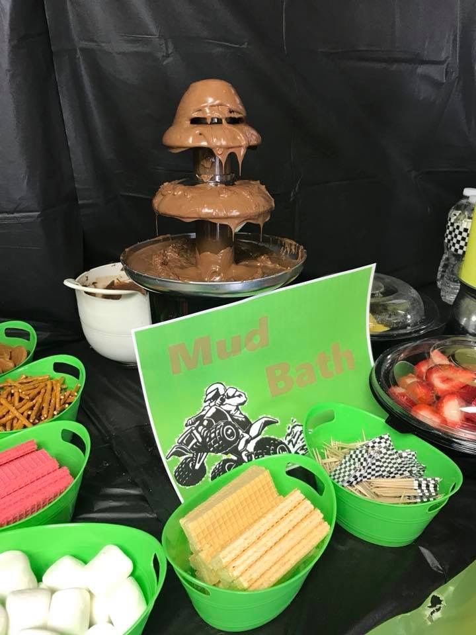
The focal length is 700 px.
Prompt: Quick question, how long is the white ceramic bowl? Give it in centimetres. Leave out the unit.
Response: 14.3

Prompt: Please compare the plastic dome lid at x=398, y=309 and the green plastic basket at x=375, y=511 and say which is nearer to the camera.
Response: green plastic basket

Prompt: depth from camera for the white ceramic bowl
Give it in centimetres. Leave out the unit.
Response: 97.3

Prompt: how wide would u say the vanilla wafer cookie at x=269, y=542 is
Give it in centimetres. Leave out the unit.
Response: 2.7

Prompt: From the green plastic basket at x=375, y=511, how far is the plastic dome lid at x=398, y=309? Give it in centimetres. Leave out the unit.
Response: 43.4

